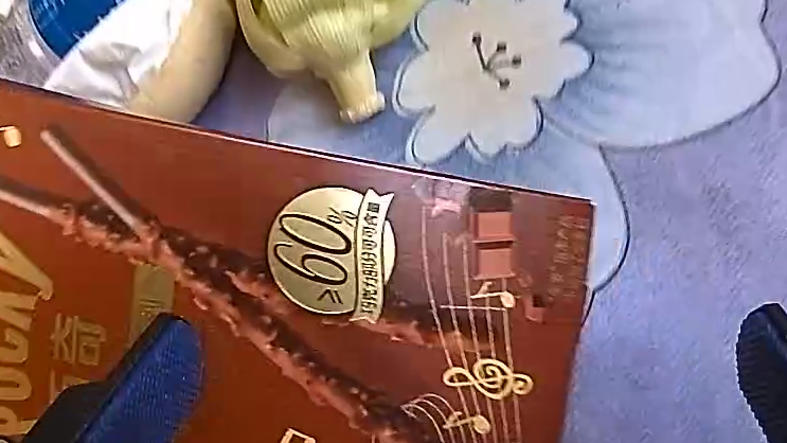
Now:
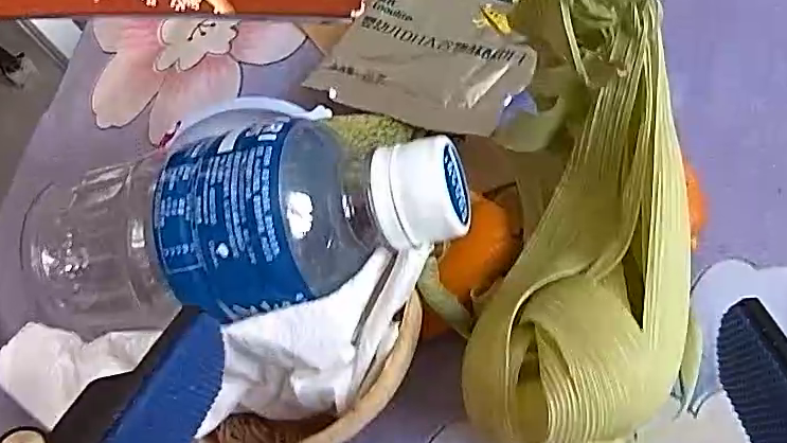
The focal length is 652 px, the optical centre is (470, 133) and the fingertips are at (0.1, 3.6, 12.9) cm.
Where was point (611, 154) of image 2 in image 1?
out of view
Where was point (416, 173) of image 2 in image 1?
out of view
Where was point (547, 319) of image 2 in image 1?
out of view
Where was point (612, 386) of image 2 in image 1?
out of view
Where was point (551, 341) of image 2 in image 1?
out of view
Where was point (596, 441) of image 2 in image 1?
[326, 8]
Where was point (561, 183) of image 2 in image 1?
out of view
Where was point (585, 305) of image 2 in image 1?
out of view
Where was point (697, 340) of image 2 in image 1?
out of view
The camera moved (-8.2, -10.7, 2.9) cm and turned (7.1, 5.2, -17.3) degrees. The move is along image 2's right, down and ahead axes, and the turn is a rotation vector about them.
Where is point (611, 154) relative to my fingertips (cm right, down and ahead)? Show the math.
In image 1: out of view, so can't triangulate
Depth by eye ≈ 18.5 cm
Right of the camera = (x - centre x) * depth / focal length = (611 - 470) * 18.5 / 652 = 4.0 cm
Down from the camera = (y - centre y) * depth / focal length = (154 - 133) * 18.5 / 652 = 0.6 cm
Offset = (right, down, depth) - fingertips = (4.0, 0.6, 18.5) - (0.1, 3.6, 12.9) = (3.9, -3.0, 5.6) cm
If I closed now, would that point be between the fingertips? no
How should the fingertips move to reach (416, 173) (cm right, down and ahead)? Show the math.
In image 1: out of view, so can't triangulate
Depth by eye ≈ 17.6 cm
Right of the camera = (x - centre x) * depth / focal length = (416 - 470) * 17.6 / 652 = -1.5 cm
Down from the camera = (y - centre y) * depth / focal length = (173 - 133) * 17.6 / 652 = 1.1 cm
Offset = (right, down, depth) - fingertips = (-1.5, 1.1, 17.6) - (0.1, 3.6, 12.9) = (-1.6, -2.5, 4.7) cm
If I closed now, would that point be between the fingertips? no
